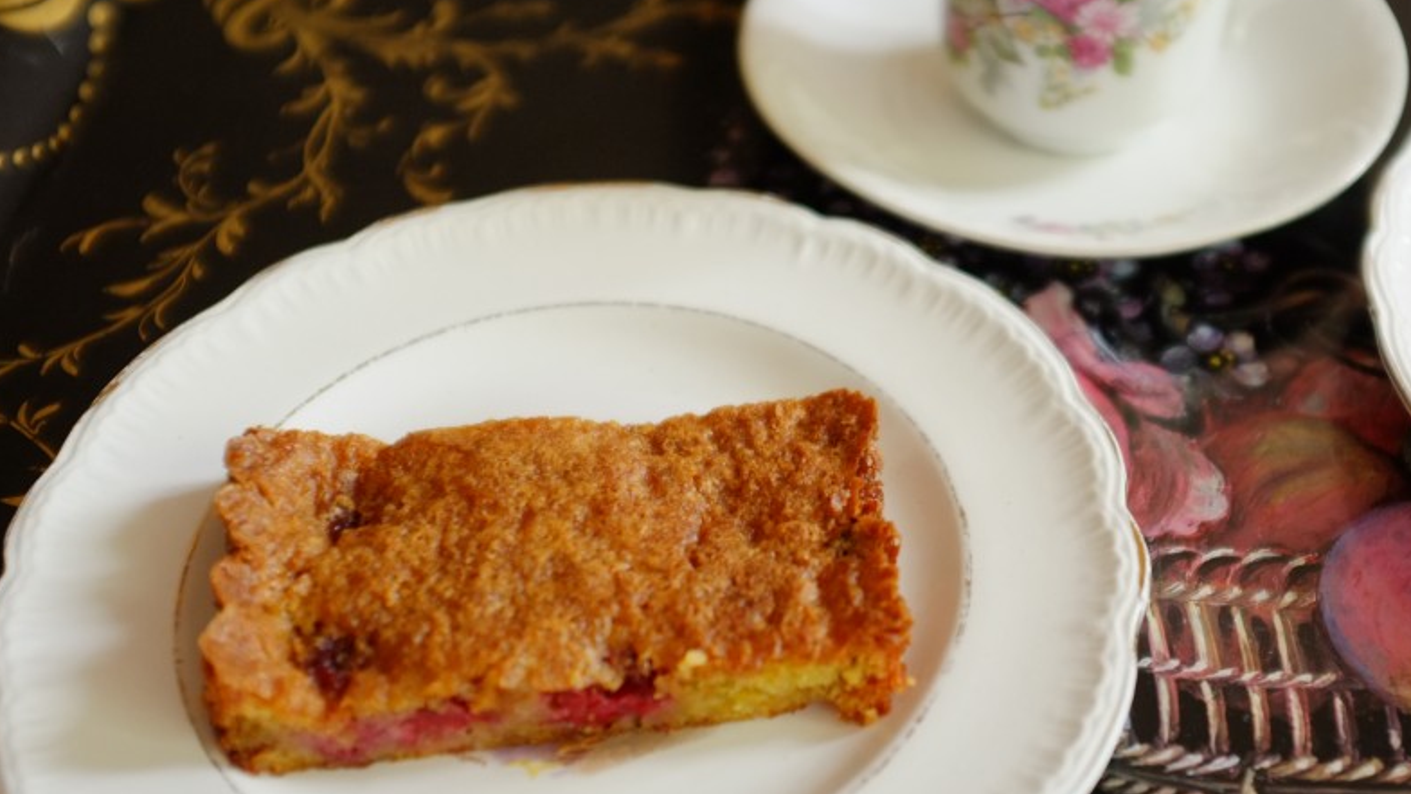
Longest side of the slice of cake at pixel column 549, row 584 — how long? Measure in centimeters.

11.2

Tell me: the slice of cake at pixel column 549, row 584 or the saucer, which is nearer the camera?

slice of cake

